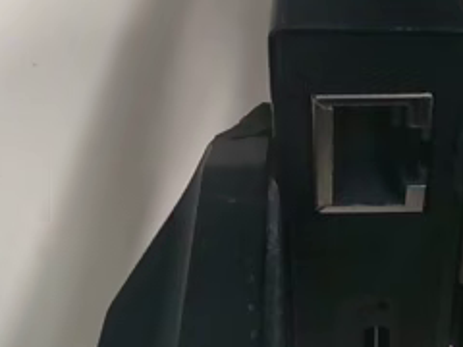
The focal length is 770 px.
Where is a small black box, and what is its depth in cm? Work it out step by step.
Position in the image: (371, 24)
Edge pixels: (276, 157), (462, 157)
Span in pixels = 462 - 276 = 186 px
Physical span ≈ 1.9 cm
Distance from the camera = focal length * physical span / span in pixels = 770 * 1.9 / 186 = 7.9 cm
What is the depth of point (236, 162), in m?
0.08
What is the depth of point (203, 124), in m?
0.24
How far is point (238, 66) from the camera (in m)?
0.26
